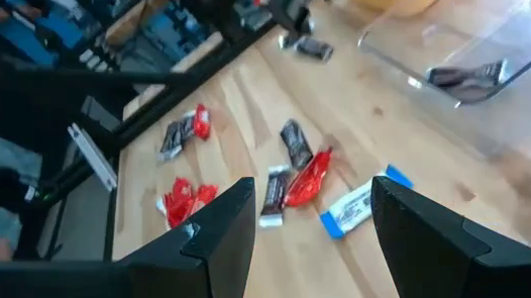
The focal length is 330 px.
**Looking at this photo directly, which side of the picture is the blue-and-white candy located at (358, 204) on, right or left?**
right

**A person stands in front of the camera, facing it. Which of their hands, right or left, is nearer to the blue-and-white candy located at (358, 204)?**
left

